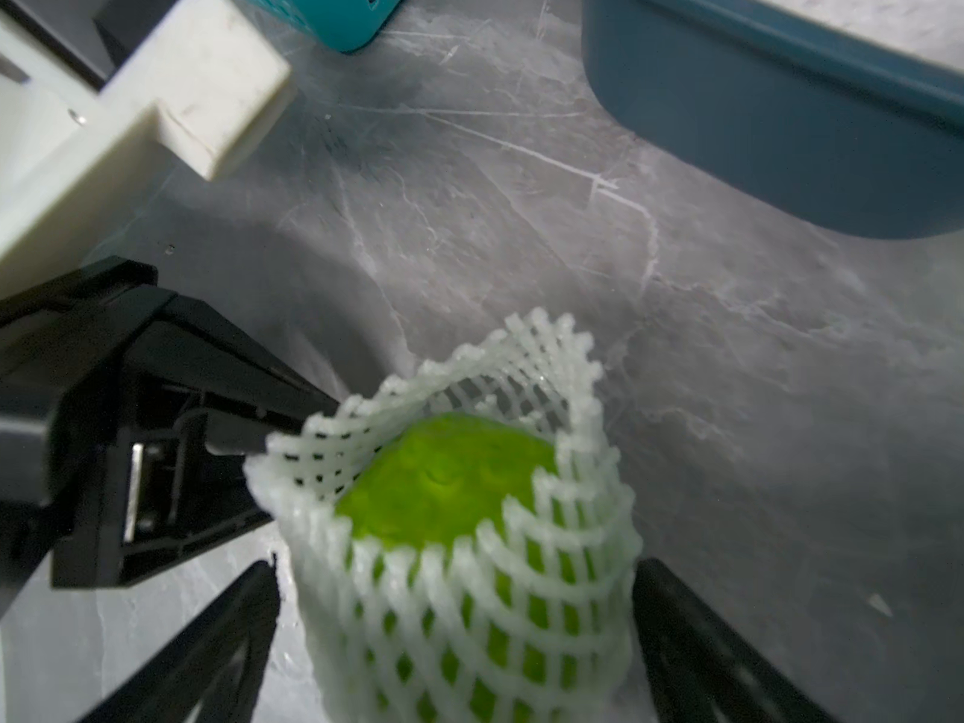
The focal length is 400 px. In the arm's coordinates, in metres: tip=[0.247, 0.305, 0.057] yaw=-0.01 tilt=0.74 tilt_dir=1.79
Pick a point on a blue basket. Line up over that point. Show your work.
Blue basket: pixel (343, 23)
Going straight down, the gripper lands at: (446, 583)
Gap right in the picture ≈ -0.051 m
Gap up in the picture ≈ 0.197 m
Picture right, in the arm's axes = (cos(yaw), sin(yaw)) = (cos(-0.01), sin(-0.01)) = (1.000, -0.010)
Picture up, in the arm's axes = (-sin(yaw), cos(yaw)) = (0.010, 1.000)
Move = gap right × picture right + gap up × picture up = -0.051 × (1.000, -0.010) + 0.197 × (0.010, 1.000) = (-0.049, 0.198) m
New position = tip + move = (0.247, 0.305) + (-0.049, 0.198) = (0.198, 0.503) m
Distance to move = √((-0.049)² + 0.198²) = 0.204 m
Lined up to begin with (within 0.02 m)? 0.204 ≥ 0.02, so no
